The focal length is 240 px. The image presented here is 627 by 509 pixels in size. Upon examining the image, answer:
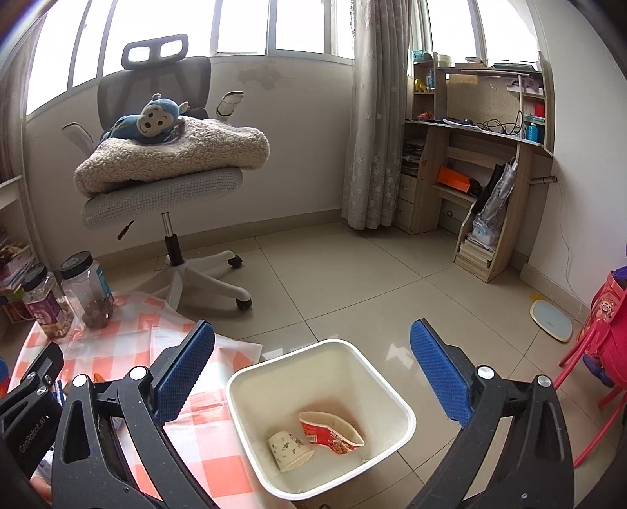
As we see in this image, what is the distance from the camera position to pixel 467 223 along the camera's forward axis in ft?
3.44

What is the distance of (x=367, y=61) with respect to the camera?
923 mm

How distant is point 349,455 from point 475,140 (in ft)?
5.30

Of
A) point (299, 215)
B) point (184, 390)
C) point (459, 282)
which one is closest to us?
point (184, 390)

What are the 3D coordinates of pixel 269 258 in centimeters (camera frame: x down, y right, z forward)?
(1.0, -21.9, 118.3)

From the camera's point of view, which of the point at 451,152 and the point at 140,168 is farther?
the point at 451,152

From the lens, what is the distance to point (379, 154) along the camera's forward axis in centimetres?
119.8

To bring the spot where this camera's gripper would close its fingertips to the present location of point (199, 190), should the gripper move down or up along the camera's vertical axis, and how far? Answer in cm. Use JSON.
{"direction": "up", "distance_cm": 19.4}

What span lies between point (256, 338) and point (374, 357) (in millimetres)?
376

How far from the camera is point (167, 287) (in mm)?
777

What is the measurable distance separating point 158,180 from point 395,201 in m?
1.27

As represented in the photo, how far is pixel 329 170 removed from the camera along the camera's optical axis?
4.725 ft

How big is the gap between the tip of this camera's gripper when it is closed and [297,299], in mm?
799

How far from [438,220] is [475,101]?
91.8cm

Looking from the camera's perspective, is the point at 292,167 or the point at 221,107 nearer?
the point at 221,107

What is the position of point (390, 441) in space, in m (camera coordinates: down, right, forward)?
(0.311, 0.129, 0.301)

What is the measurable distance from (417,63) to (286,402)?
2005 millimetres

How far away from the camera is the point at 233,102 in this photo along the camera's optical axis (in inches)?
24.49

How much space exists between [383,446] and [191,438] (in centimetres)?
32.6

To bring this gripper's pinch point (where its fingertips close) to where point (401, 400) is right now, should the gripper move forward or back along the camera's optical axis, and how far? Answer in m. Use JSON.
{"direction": "forward", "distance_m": 0.156}

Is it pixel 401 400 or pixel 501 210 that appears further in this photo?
pixel 501 210

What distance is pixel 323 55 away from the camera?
1072 mm

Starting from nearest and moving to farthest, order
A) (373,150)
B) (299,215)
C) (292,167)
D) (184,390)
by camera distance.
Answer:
(184,390) < (373,150) < (292,167) < (299,215)

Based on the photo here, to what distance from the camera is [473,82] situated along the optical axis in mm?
997

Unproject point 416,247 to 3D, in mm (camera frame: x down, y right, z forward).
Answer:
(-49, 592, 1302)

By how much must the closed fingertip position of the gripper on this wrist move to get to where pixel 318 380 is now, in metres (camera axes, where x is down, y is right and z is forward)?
(0.195, 0.008, 0.279)

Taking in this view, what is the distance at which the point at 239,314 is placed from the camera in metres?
0.82
